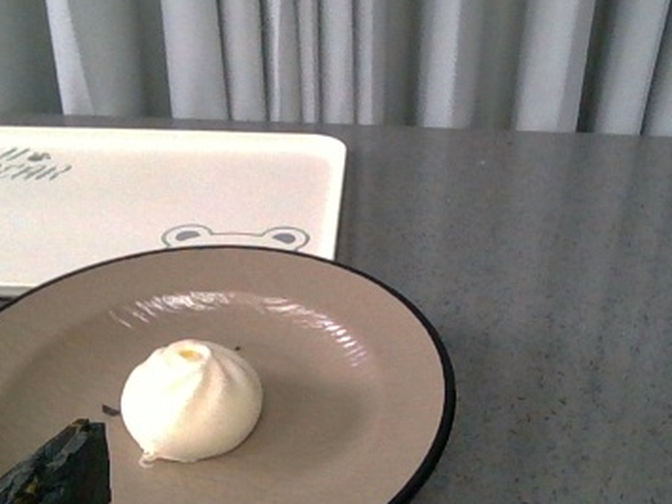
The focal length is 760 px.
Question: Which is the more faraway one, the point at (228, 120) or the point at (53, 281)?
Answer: The point at (228, 120).

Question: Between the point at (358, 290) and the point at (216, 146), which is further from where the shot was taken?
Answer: The point at (216, 146).

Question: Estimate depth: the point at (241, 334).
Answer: 37.8 cm.

